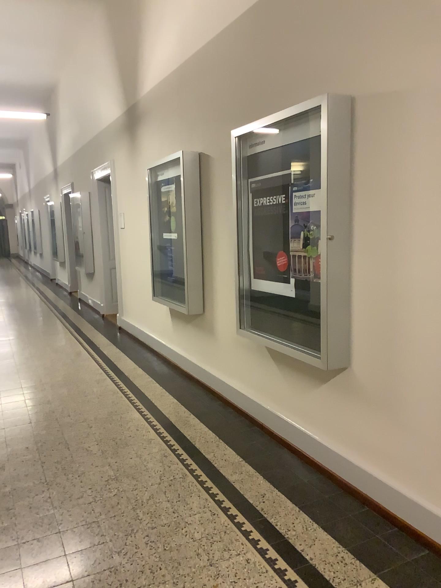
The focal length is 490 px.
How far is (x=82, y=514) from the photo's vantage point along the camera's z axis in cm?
265

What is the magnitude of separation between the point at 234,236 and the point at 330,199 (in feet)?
3.83

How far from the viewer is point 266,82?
3287 mm

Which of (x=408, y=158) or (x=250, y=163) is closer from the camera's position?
(x=408, y=158)

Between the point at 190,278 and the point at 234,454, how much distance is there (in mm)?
1893

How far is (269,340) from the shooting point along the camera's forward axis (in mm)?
3441

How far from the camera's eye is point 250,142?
338cm

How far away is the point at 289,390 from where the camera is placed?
3359 mm

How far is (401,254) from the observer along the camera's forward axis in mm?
2357

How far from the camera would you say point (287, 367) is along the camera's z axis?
3381 millimetres

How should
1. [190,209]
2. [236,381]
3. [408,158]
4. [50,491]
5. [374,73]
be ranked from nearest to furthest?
1. [408,158]
2. [374,73]
3. [50,491]
4. [236,381]
5. [190,209]

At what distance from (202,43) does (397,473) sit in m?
3.64

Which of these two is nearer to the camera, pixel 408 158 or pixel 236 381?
pixel 408 158

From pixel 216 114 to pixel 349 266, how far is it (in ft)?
6.63

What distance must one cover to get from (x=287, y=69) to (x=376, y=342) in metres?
1.78

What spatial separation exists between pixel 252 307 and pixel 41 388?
2402 millimetres

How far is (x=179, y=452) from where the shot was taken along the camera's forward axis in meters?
3.37

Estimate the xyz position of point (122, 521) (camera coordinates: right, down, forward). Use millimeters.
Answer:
(-516, 1233, 2576)

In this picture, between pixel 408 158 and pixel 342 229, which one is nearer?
pixel 408 158

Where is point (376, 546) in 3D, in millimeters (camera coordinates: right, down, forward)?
(747, 1232, 2324)

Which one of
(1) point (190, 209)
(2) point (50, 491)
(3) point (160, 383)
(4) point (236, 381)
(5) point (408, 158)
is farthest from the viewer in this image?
(3) point (160, 383)

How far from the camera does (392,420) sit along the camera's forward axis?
249 centimetres

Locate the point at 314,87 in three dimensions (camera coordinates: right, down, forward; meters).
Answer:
(0.55, -1.16, 2.84)
